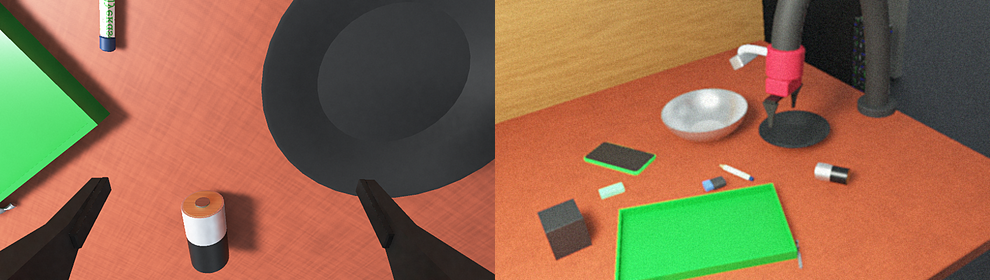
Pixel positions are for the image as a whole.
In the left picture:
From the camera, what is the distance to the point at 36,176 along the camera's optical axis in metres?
0.265

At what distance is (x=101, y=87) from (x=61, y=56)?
0.031m

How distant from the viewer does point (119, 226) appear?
0.938ft

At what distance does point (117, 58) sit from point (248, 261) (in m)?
0.208

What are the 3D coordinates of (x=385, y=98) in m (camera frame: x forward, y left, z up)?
(0.198, -0.088, 0.026)

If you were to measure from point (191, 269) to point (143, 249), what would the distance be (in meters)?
0.050

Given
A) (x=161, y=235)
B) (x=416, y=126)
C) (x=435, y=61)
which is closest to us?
(x=435, y=61)

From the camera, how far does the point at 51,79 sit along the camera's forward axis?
199mm

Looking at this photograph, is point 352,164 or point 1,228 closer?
point 352,164

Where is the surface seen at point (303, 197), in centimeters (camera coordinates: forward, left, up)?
(24.9, -4.5, -4.5)

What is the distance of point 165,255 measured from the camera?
30.0 centimetres

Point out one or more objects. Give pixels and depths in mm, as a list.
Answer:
- plate (383, 91): 196 mm
- battery (206, 230): 232 mm

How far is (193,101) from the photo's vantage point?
21.6cm

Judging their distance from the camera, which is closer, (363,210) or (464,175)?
(464,175)

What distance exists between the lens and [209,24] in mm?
190

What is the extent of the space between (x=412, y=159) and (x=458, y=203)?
67 mm

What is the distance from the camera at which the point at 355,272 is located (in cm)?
28.6

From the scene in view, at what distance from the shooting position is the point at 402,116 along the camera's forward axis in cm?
20.3
